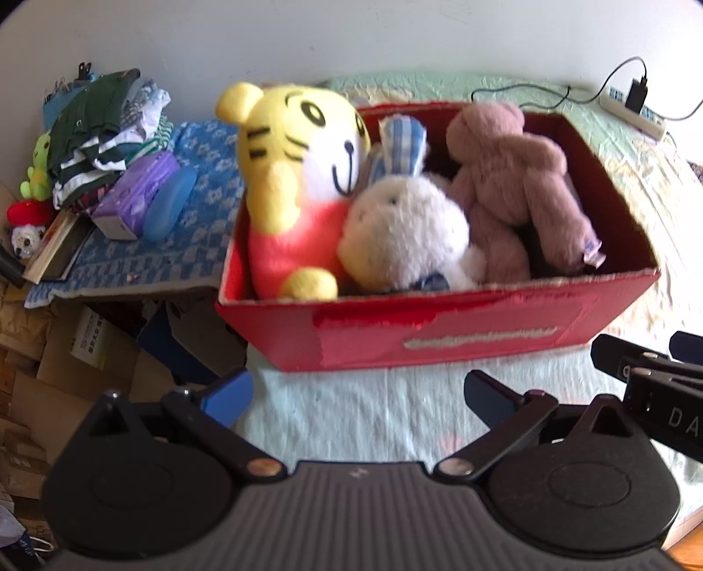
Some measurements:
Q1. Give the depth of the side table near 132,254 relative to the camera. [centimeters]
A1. Roughly 40.0cm from the viewpoint.

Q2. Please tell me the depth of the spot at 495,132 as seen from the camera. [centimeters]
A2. 20.6cm from the camera.

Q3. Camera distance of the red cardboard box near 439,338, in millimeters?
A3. It's 212mm away.

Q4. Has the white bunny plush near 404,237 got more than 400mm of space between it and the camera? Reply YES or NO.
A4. NO

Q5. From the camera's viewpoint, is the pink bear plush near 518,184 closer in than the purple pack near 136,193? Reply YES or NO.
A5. YES

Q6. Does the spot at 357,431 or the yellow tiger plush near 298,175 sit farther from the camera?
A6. It would be the spot at 357,431.

